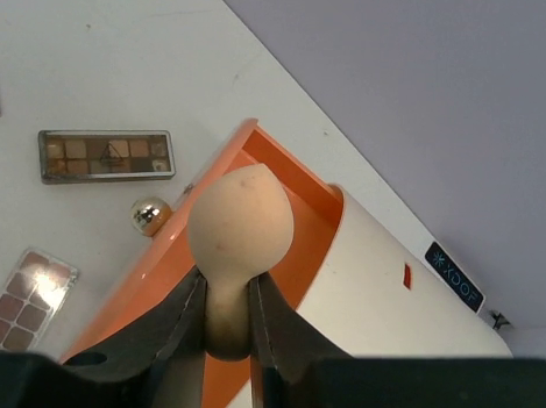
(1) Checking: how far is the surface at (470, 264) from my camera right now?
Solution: I'd say 63.0 cm.
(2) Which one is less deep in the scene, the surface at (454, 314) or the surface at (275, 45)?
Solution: Looks like the surface at (454, 314).
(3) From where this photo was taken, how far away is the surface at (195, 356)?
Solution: Depth: 9.9 cm.
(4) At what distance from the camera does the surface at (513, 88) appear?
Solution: 44.5 cm from the camera.
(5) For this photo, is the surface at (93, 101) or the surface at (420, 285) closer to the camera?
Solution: The surface at (420, 285), it seems.
